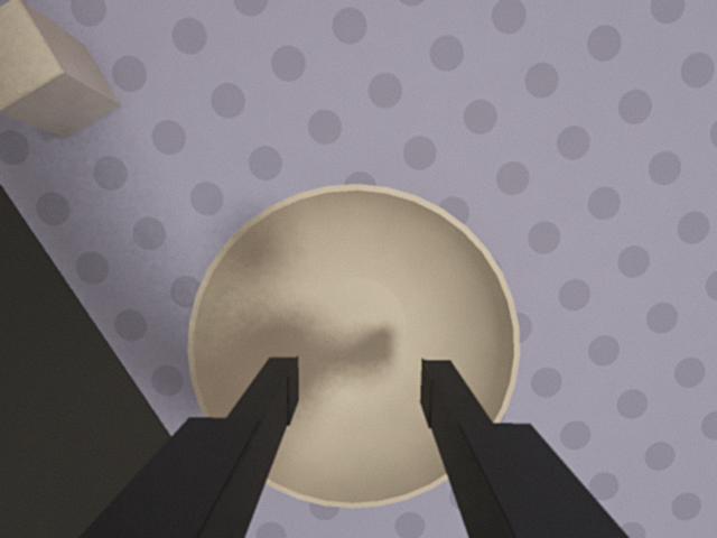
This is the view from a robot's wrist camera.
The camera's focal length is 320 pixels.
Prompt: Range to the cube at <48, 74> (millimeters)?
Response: 165 millimeters

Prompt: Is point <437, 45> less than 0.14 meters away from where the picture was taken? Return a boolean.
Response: False

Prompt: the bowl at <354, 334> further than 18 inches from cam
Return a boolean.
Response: False

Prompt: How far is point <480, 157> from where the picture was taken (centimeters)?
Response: 21.2 centimeters

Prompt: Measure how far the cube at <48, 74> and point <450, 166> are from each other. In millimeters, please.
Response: 229 millimeters

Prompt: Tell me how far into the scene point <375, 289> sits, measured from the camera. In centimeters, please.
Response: 21.5 centimeters

